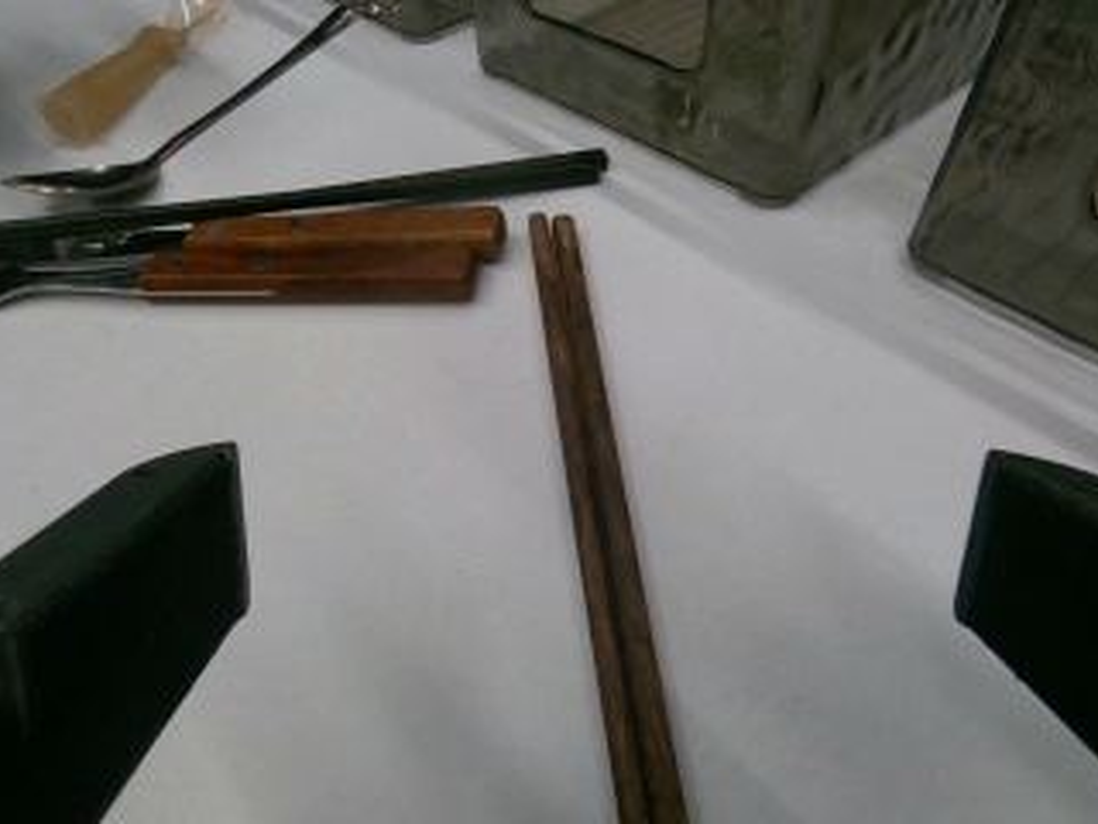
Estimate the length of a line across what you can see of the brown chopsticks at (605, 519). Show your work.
Actual size: about 1.2 cm
Opposite edges: (574, 525), (628, 515)
Size in the image = sqrt((628 - 574)^2 + (525 - 515)^2) = 55 px
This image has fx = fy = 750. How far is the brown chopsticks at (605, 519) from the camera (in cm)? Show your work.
Depth = focal length * actual size / size in the image = 750 * 1.2 / 55 = 16.4 cm
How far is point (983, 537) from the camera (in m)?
0.089
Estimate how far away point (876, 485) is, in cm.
16.5
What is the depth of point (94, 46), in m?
0.350
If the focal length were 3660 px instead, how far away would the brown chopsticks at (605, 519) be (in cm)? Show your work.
Depth = focal length * actual size / size in the image = 3660 * 1.2 / 55 = 79.9 cm
